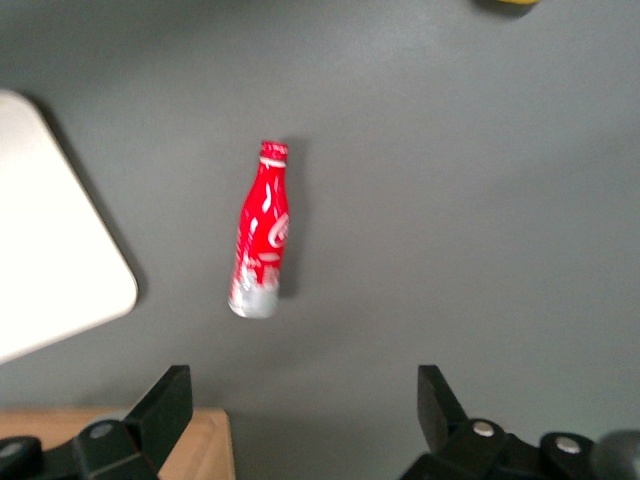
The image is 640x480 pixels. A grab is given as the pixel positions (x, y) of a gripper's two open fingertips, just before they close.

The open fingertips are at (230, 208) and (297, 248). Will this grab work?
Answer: Yes

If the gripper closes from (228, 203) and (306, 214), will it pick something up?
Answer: Yes

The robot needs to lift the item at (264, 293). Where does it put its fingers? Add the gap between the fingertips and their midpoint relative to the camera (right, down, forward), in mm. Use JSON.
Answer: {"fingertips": [[231, 224], [297, 235]], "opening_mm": 72, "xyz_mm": [-65, -11, 419]}

